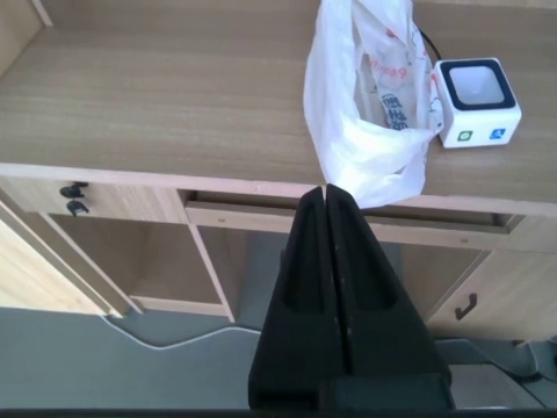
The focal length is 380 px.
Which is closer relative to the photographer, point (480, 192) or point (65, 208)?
point (480, 192)

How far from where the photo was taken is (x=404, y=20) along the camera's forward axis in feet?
1.972

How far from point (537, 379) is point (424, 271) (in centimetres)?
47.4

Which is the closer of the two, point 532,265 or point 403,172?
point 403,172

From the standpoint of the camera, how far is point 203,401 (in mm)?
1043

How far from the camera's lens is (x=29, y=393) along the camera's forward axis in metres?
1.061

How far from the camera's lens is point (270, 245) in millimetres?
1319

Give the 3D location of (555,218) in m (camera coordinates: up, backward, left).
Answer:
(-0.014, -0.540, -0.401)

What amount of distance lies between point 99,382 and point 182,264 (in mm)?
402

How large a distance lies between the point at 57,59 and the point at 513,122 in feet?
2.414

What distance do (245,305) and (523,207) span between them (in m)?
0.871

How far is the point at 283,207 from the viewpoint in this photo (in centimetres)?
62.2

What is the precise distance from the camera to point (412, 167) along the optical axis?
18.98 inches

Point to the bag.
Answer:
(363,117)

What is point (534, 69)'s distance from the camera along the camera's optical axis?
25.30 inches

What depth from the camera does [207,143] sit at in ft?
1.802

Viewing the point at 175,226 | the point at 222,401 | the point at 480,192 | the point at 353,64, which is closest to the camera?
the point at 353,64

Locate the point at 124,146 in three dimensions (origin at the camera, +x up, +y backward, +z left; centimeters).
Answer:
(8.8, -54.5, 21.9)
